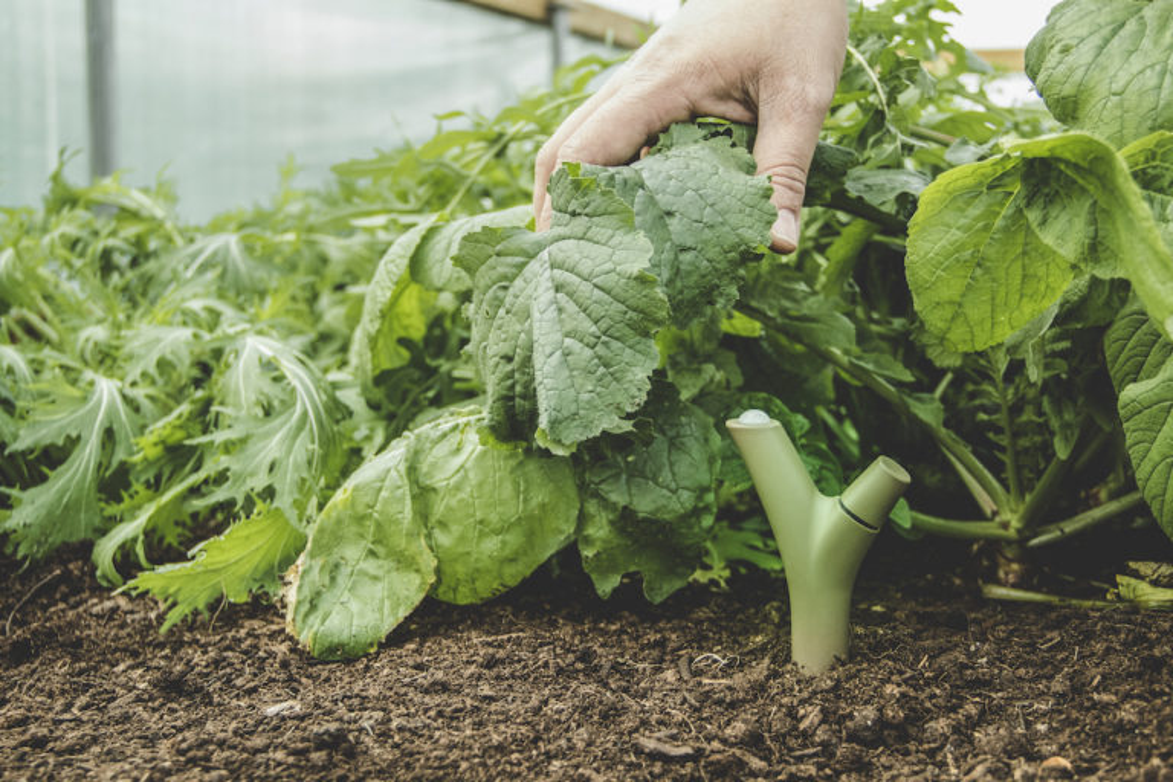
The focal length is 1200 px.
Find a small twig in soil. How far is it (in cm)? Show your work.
Position in the image: (1043, 597)
Opposite edges: (982, 590), (1127, 607)
Size in the image = √((1127 - 982)² + (607 - 590)²) = 146 px
Real size ≈ 7.0 cm
Distance from the camera = focal length · real size / size in the image = 1200 · 7.0 / 146 = 57.5 cm
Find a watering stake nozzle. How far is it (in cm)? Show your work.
Position in the image: (814, 532)
Opposite edges: (769, 416), (842, 654)
Size in the image = √((842 - 769)² + (654 - 416)²) = 249 px
Real size ≈ 10.3 cm
Distance from the camera = focal length · real size / size in the image = 1200 · 10.3 / 249 = 49.6 cm
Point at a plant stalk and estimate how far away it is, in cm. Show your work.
Position in the image: (900, 405)
Opposite edges: (738, 304), (1007, 494)
Size in the image = √((1007 - 738)² + (494 - 304)²) = 329 px
Real size ≈ 16.3 cm
Distance from the camera = focal length · real size / size in the image = 1200 · 16.3 / 329 = 59.5 cm
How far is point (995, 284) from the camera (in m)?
0.468
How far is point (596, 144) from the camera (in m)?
0.524
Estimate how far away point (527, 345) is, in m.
0.471
